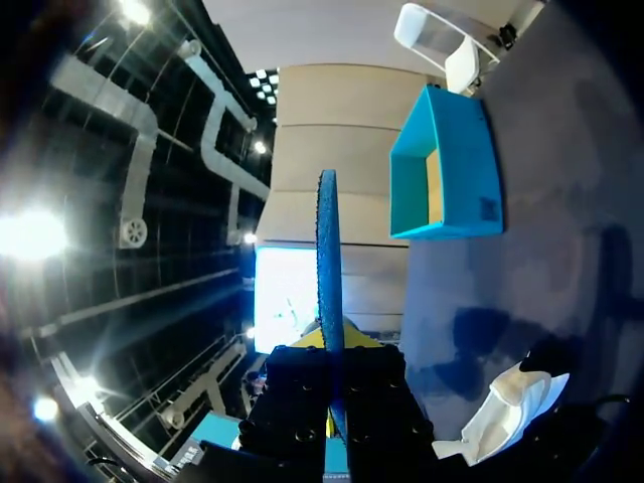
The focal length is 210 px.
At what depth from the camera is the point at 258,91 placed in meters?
3.895

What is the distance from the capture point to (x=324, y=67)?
1794mm

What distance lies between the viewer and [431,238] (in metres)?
0.565

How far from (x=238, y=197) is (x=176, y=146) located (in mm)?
2381

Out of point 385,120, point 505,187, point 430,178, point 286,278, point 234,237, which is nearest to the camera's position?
point 505,187

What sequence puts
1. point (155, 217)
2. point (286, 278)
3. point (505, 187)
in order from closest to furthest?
point (505, 187) < point (286, 278) < point (155, 217)

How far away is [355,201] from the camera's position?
7.165ft

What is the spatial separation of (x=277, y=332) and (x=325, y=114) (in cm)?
236.8

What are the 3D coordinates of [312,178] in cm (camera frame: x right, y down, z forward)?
(-26.4, -76.2, 224.9)

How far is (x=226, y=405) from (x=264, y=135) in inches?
299.98

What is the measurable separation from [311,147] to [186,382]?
518.9cm

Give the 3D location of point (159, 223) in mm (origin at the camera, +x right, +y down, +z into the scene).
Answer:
(-3399, -455, 3009)

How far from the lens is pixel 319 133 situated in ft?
7.091

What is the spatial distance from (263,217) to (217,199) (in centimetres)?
336.2

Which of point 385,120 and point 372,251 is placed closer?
point 372,251

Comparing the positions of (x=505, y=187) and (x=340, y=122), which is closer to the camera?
(x=505, y=187)

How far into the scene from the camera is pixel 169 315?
10.345ft

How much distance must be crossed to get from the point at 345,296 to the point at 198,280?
3.826 m

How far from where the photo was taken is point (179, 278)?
11.706ft

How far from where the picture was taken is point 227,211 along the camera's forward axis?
4.897m

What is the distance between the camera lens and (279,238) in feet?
6.343

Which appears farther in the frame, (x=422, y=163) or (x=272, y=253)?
(x=272, y=253)

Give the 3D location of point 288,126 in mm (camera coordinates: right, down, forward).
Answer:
(-562, -1420, 2149)
